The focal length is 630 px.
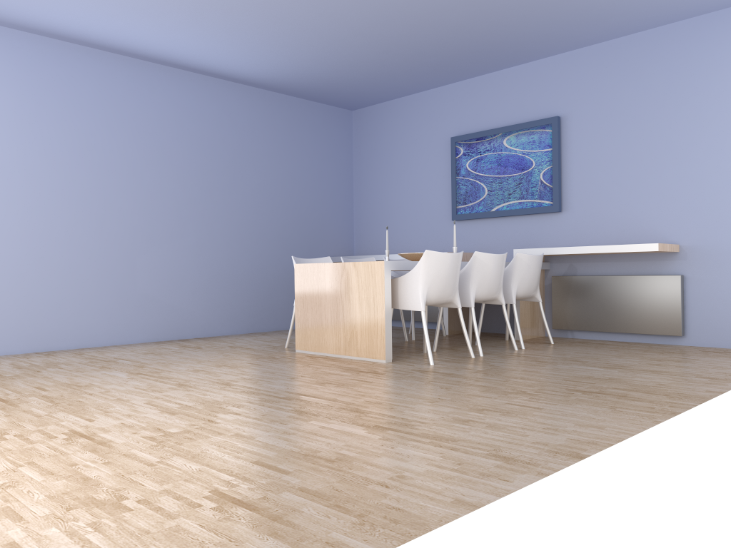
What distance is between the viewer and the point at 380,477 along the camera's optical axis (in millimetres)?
1948

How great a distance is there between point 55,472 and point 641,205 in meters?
4.99

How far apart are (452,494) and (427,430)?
728mm

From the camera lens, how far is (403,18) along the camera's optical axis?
5124mm

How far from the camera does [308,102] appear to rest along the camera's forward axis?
7.50m

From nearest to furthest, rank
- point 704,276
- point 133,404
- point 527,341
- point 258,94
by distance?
1. point 133,404
2. point 704,276
3. point 527,341
4. point 258,94

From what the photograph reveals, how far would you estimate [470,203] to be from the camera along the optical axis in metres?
6.67

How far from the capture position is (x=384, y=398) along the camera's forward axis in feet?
10.5

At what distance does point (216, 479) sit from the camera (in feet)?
6.39

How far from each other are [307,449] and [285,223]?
5.15m

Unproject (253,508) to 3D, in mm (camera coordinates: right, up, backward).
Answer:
(-301, -632, -1706)

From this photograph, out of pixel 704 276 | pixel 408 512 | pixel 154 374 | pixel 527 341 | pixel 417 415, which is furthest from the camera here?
pixel 527 341

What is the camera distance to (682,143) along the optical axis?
207 inches

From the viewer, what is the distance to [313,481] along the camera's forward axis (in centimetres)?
192

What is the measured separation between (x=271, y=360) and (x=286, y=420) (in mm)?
1951

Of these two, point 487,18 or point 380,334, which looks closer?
point 380,334

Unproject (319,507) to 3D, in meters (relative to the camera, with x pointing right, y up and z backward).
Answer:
(-0.12, -0.63, -1.70)

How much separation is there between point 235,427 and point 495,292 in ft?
9.55

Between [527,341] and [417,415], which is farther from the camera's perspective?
[527,341]

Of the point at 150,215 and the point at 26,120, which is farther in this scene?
the point at 150,215

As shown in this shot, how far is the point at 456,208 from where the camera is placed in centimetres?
680

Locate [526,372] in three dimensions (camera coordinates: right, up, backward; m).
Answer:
(1.00, -0.62, -3.94)

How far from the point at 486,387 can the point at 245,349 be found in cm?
253
